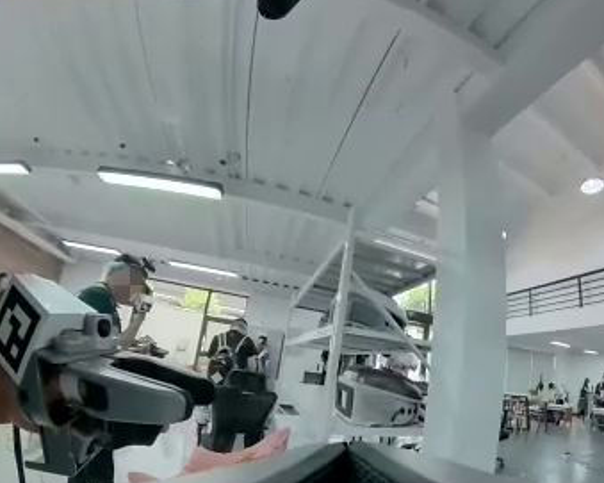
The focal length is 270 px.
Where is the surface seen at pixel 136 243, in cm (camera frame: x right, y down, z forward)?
(-283.5, -8.1, 447.9)

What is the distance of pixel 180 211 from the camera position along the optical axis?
3.489 metres

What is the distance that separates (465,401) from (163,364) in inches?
39.44

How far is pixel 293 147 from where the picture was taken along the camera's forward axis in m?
2.213

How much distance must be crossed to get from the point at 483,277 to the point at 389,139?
1.309 meters

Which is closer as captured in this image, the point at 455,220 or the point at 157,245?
the point at 455,220

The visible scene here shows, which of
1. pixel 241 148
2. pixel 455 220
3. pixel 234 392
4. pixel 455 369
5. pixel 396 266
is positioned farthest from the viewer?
pixel 241 148

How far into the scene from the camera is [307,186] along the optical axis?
263.7 cm

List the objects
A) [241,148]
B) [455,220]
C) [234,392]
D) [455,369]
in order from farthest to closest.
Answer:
[241,148] → [234,392] → [455,220] → [455,369]

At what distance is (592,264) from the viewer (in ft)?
10.079

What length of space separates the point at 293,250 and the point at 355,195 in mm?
1682

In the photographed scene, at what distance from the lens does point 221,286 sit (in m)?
5.068

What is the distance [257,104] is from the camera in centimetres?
188.8

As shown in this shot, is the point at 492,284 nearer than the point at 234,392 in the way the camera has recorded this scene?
Yes

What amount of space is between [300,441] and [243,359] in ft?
3.582

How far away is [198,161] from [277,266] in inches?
85.35

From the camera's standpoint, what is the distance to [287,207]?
8.854 feet

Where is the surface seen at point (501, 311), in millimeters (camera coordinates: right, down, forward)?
(834, 254, 908)

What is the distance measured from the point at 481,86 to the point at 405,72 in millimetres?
438

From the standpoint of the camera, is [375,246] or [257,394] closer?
[375,246]

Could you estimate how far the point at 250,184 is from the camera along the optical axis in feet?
8.915

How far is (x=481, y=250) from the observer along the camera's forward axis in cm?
100.4

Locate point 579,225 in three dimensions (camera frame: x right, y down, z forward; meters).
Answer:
(5.022, -0.670, 3.506)
